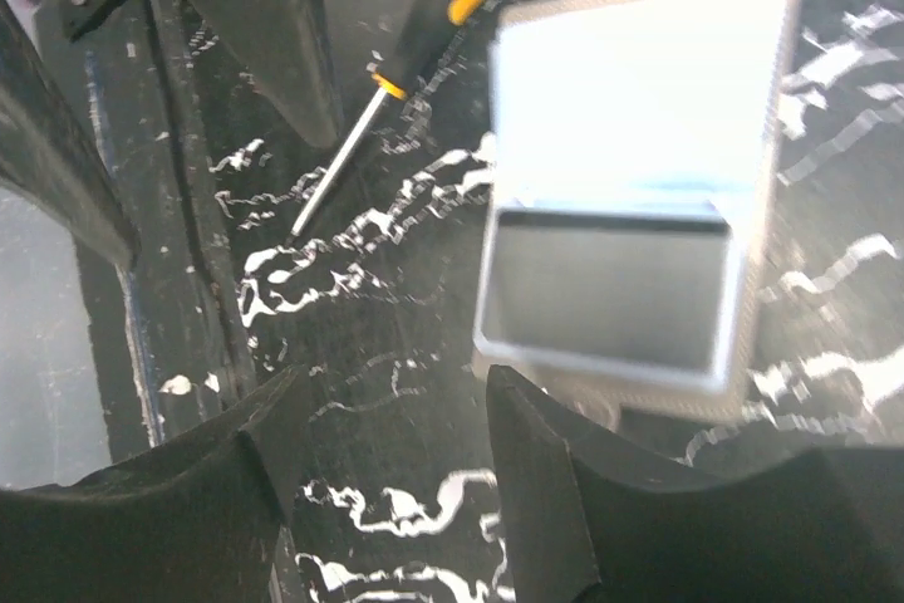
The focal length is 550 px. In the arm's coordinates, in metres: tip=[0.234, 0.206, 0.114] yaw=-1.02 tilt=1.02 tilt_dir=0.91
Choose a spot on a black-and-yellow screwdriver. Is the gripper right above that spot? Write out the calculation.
Black-and-yellow screwdriver: at (397, 87)
Going straight down, the gripper lands at: (513, 359)
Offset right in the image: about -0.047 m
Offset up in the image: about 0.125 m
Image right, in the arm's axes = (cos(yaw), sin(yaw)) = (cos(-1.02), sin(-1.02)) = (0.523, -0.852)
Image up, in the arm's axes = (-sin(yaw), cos(yaw)) = (0.852, 0.523)
Move = offset right * image right + offset up * image up = -0.047 * (0.523, -0.852) + 0.125 * (0.852, 0.523) = (0.082, 0.105) m
Goal = tip + move = (0.234, 0.206) + (0.082, 0.105) = (0.316, 0.311) m
Length of the move = sqrt(0.082^2 + 0.105^2) = 0.133 m
Lined up (within 0.02 m)? 0.133 >= 0.02, so no
